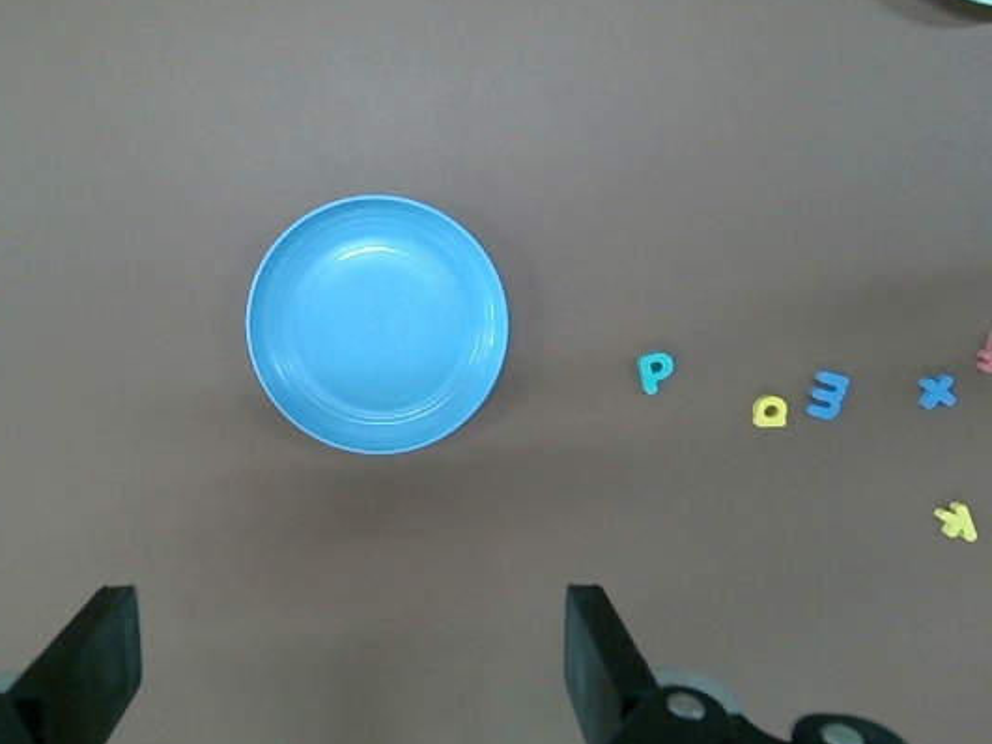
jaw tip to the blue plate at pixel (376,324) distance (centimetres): 40.5
